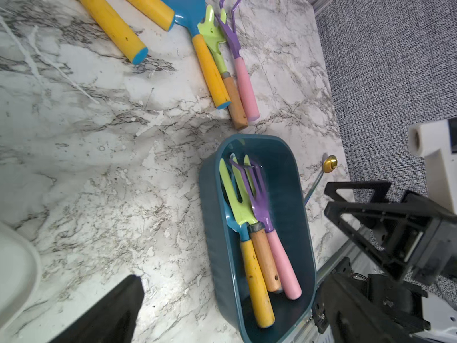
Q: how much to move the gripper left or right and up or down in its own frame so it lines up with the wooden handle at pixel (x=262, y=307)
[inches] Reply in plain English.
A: Move 1.6 inches right and 6.4 inches down.
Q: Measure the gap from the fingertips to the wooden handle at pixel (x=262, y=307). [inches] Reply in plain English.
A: 7.3 inches in a straight line.
